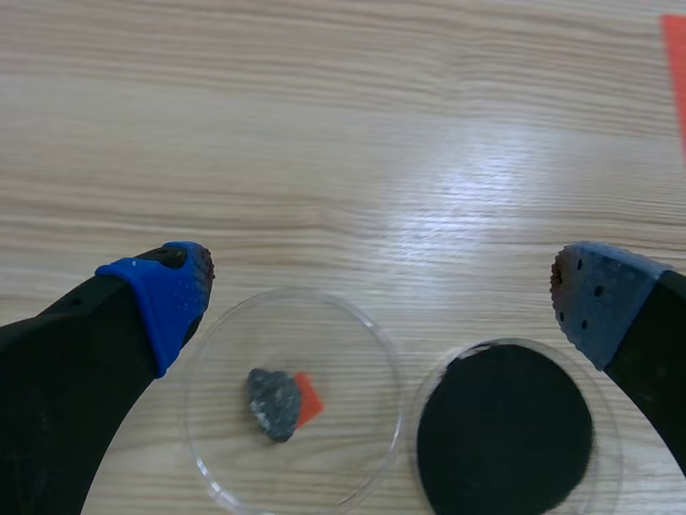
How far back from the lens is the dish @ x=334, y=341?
19.3 centimeters

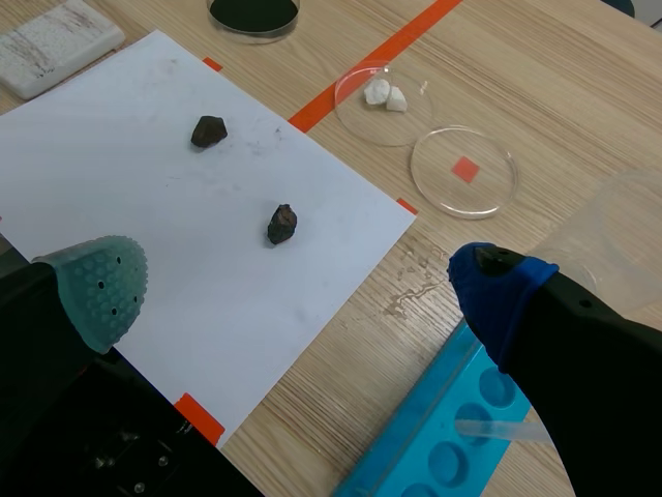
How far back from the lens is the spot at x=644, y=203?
30.0 centimeters

